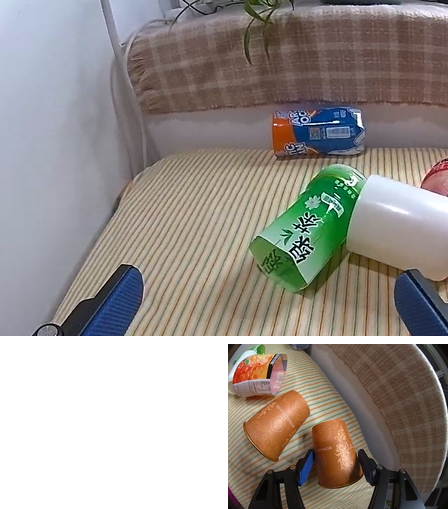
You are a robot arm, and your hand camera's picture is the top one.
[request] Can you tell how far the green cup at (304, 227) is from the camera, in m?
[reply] 0.236 metres
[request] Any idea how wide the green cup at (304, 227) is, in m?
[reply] 0.058 metres
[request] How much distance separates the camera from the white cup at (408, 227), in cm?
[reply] 21.5 centimetres
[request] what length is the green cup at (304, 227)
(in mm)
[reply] 125 millimetres
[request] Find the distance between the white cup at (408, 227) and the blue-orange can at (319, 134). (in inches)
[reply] 7.8 inches
